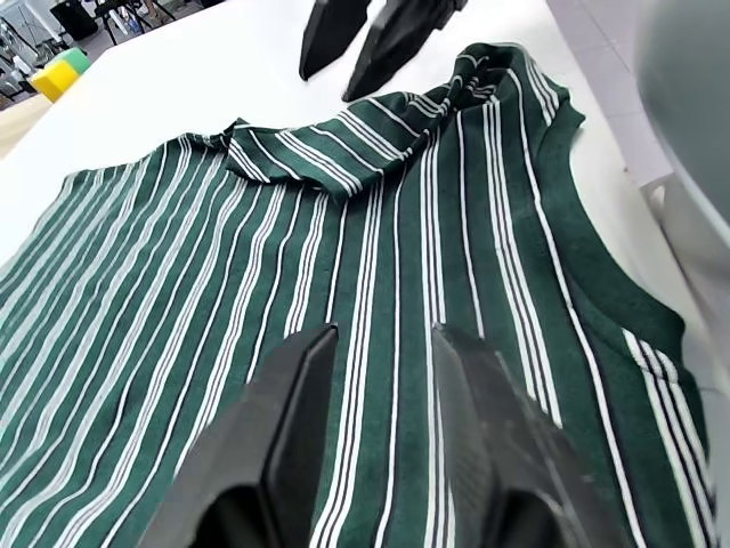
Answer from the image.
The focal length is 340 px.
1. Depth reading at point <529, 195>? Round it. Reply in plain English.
Point <529, 195> has a depth from the camera of 0.18 metres.
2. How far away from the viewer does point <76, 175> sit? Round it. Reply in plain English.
Measured from the camera, point <76, 175> is 0.39 metres away.
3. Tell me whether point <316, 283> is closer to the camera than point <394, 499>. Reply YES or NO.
NO
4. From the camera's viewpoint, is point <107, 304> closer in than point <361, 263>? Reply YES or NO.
NO
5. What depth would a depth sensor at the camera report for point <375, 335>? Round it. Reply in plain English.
Relative to the camera, point <375, 335> sits at a depth of 0.17 metres.
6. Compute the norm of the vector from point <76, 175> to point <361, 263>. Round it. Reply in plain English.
The direct distance between point <76, 175> and point <361, 263> works out to 0.40 metres.
